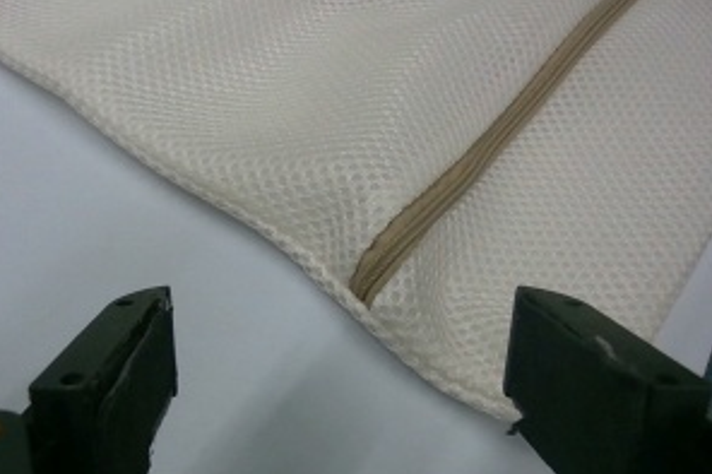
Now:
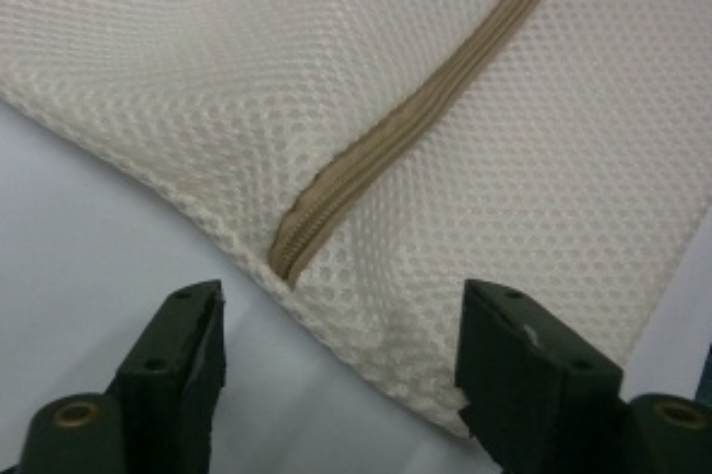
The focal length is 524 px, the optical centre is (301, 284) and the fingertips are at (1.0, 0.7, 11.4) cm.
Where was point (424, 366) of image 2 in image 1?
[472, 369]
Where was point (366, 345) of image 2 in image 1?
[426, 351]
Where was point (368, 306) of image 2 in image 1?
[427, 322]
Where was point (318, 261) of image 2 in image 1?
[390, 286]
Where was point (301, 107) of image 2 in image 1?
[377, 171]
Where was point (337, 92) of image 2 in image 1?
[403, 160]
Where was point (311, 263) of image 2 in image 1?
[384, 288]
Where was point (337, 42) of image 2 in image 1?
[401, 120]
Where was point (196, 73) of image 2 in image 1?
[294, 144]
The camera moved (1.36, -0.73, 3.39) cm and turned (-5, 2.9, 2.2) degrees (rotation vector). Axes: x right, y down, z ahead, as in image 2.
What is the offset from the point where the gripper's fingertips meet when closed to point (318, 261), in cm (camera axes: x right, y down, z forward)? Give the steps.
Match in image 1: (390, 286)
Lens distortion: small
With the camera's turn undone = (390, 286) rotated by (5, -2.9, -2.2) degrees = (362, 237)
Shift in x = 362 - 318 = 44 px
Pixels from centre = 362 - 301 = 61 px
Depth = (focal length × move right - pixels from centre × move ahead) / shift = (524 × 1.36 - 61 × 3.39) / 44 = (712.64 - 206.79) / 44 = 505.85 / 44 = 11.5 cm
Right of the camera = (x - centre x) × depth / focal length = (318 - 301) × 11.5 / 524 = 0.4 cm
Down from the camera = (y - centre y) × depth / focal length = (261 - 284) × 11.5 / 524 = -0.5 cm
From the fingertips = (right, down, depth) - fingertips = (0.4, -0.5, 11.5) - (1.0, 0.7, 11.4) = (-0.6, -1.2, 0.1) cm
Would the fingertips close on that exact spot? maybe
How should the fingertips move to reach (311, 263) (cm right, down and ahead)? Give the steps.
Match in image 1: (384, 288)
Lens distortion: small
With the camera's turn undone = (384, 288) rotated by (5, -2.9, -2.2) degrees = (356, 240)
Shift in x = 356 - 311 = 45 px
Pixels from centre = 356 - 301 = 55 px
Depth = (focal length × move right - pixels from centre × move ahead) / shift = (524 × 1.36 - 55 × 3.39) / 45 = (712.64 - 186.45) / 45 = 526.19 / 45 = 11.7 cm
Right of the camera = (x - centre x) × depth / focal length = (311 - 301) × 11.7 / 524 = 0.2 cm
Down from the camera = (y - centre y) × depth / focal length = (263 - 284) × 11.7 / 524 = -0.5 cm
From the fingertips = (right, down, depth) - fingertips = (0.2, -0.5, 11.7) - (1.0, 0.7, 11.4) = (-0.8, -1.2, 0.3) cm
Would the fingertips close on that exact spot? maybe
